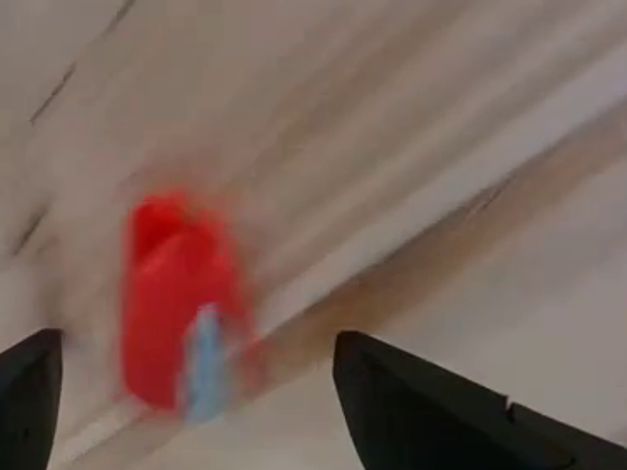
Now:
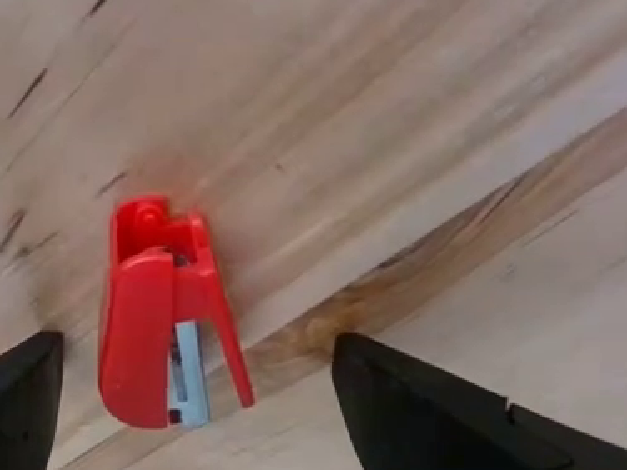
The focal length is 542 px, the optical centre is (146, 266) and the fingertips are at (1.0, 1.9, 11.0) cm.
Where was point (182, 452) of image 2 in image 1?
[189, 446]
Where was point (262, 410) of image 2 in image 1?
[267, 403]
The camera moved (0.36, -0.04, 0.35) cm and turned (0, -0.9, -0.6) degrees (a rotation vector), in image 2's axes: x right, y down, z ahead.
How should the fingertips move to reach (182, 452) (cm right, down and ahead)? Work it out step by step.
Match in image 1: (189, 446)
Lens distortion: small
With the camera's turn undone = (189, 446) rotated by (0, 0.9, 0.6) degrees = (196, 447)
Parallax in x = 196 - 182 = 14 px
Pixels from centre = 196 - 146 = 50 px
Depth = (focal length * move right - pixels from centre * move ahead) / parallax = (542 * 0.36 - 50 * 0.35) / 14 = (195.12 - 17.5) / 14 = 177.62 / 14 = 12.7 cm
Right of the camera = (x - centre x) * depth / focal length = (182 - 146) * 12.7 / 542 = 0.8 cm
Down from the camera = (y - centre y) * depth / focal length = (452 - 266) * 12.7 / 542 = 4.4 cm
From the fingertips = (right, down, depth) - fingertips = (0.8, 4.4, 12.7) - (1.0, 1.9, 11.0) = (-0.2, 2.5, 1.7) cm
Between the fingers? no
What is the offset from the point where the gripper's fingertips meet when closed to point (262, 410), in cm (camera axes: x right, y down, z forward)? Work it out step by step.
Match in image 1: (267, 403)
Lens distortion: small
With the camera's turn undone = (267, 403) rotated by (0, 0.9, 0.6) degrees = (275, 405)
Parallax in x = 275 - 262 = 13 px
Pixels from centre = 275 - 146 = 129 px
Depth = (focal length * move right - pixels from centre * move ahead) / parallax = (542 * 0.36 - 129 * 0.35) / 13 = (195.12 - 45.15) / 13 = 149.97 / 13 = 11.5 cm
Right of the camera = (x - centre x) * depth / focal length = (262 - 146) * 11.5 / 542 = 2.5 cm
Down from the camera = (y - centre y) * depth / focal length = (410 - 266) * 11.5 / 542 = 3.1 cm
From the fingertips = (right, down, depth) - fingertips = (2.5, 3.1, 11.5) - (1.0, 1.9, 11.0) = (1.5, 1.2, 0.5) cm
Between the fingers? maybe
